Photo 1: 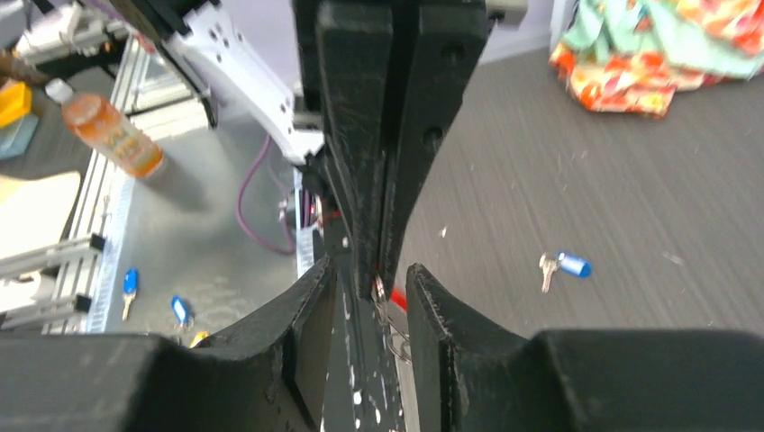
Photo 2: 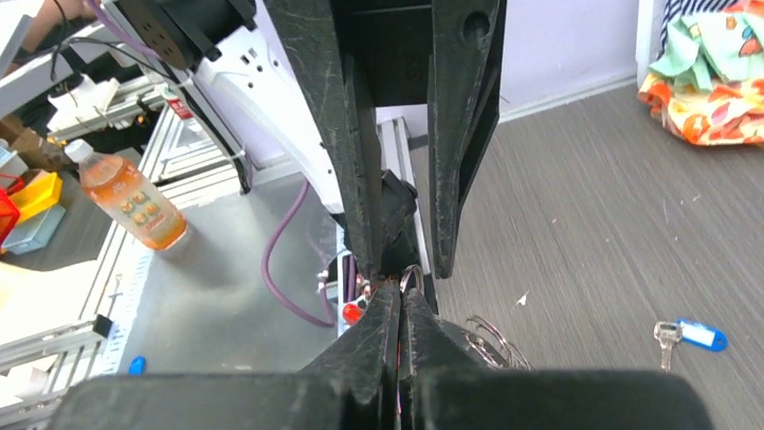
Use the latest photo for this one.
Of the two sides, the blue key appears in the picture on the right.
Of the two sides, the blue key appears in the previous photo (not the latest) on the right.
